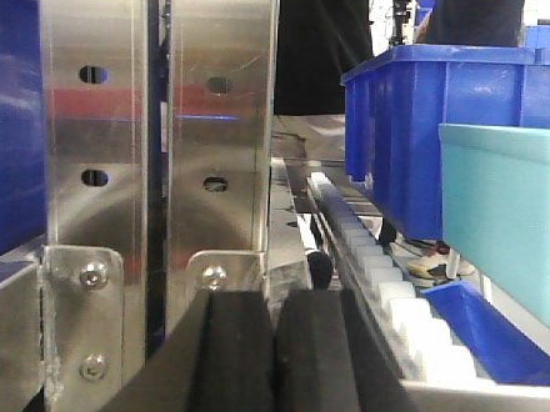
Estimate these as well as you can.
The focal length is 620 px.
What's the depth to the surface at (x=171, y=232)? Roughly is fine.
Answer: 293mm
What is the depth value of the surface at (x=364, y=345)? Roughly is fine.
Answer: 99mm
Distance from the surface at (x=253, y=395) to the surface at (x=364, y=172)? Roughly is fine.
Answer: 700mm
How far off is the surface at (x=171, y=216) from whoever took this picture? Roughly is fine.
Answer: 290mm
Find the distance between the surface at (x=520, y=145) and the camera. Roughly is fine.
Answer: 345mm
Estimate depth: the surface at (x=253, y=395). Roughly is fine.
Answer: 89mm
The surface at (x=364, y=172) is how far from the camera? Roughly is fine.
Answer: 776mm
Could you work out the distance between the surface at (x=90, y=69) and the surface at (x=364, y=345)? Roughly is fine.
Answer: 209mm
